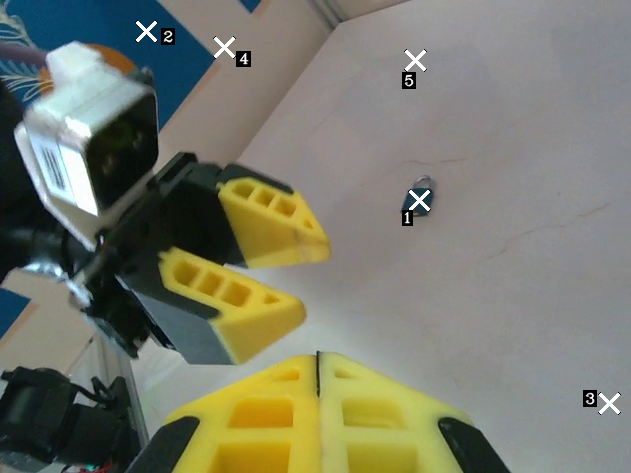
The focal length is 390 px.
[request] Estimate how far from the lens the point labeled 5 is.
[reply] about 49.8 centimetres
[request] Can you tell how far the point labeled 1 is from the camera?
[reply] about 34.5 centimetres
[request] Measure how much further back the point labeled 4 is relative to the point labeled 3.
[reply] about 51.2 centimetres
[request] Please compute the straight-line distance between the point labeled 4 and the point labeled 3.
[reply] about 73.9 centimetres
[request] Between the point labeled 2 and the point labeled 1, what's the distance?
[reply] about 56.9 centimetres
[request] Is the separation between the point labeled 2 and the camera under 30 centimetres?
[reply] no
